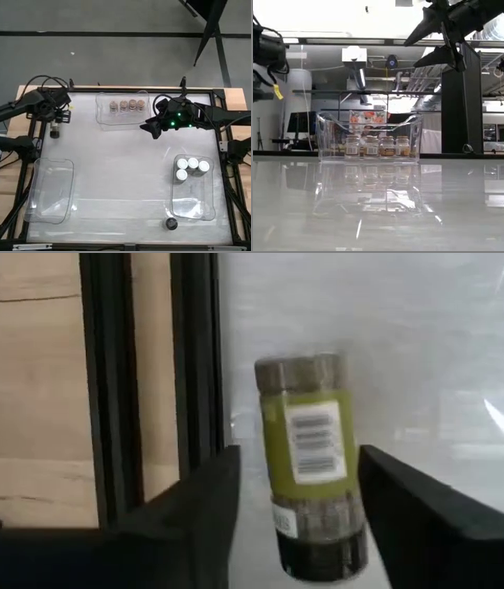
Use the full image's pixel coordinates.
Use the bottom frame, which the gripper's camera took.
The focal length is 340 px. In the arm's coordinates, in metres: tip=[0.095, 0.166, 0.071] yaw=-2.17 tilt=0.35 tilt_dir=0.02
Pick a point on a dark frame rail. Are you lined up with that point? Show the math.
Dark frame rail: pixel (113, 369)
Going straight down, the gripper lands at: (321, 428)
Offset right in the picture ≈ -0.115 m
Offset up in the picture ≈ 0.033 m
Picture right, in the arm's axes = (cos(yaw), sin(yaw)) = (cos(-2.17), sin(-2.17)) = (-0.564, -0.826)
Picture up, in the arm's axes = (-sin(yaw), cos(yaw)) = (0.826, -0.564)
Move = offset right * picture right + offset up * picture up = -0.115 * (-0.564, -0.826) + 0.033 * (0.826, -0.564) = (0.092, 0.076) m
Target = tip + move = (0.095, 0.166) + (0.092, 0.076) = (0.187, 0.242) m
Distance to move = sqrt(0.092^2 + 0.076^2) = 0.119 m
Lined up (within 0.02 m)? 0.119 >= 0.02, so no
